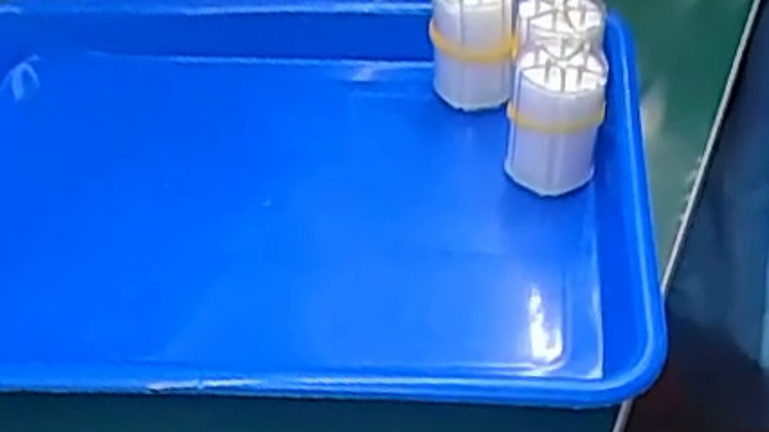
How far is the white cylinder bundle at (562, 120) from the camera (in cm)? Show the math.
Endpoints: (561, 45), (550, 197)
Physical size ≈ 6.6 cm
Size in pixels = √((561 - 550)² + (197 - 45)²) = 152 px
Focal length ≈ 1060 px
Distance = focal length × physical size / size in pixels = 1060 × 6.6 / 152 = 46.0 cm
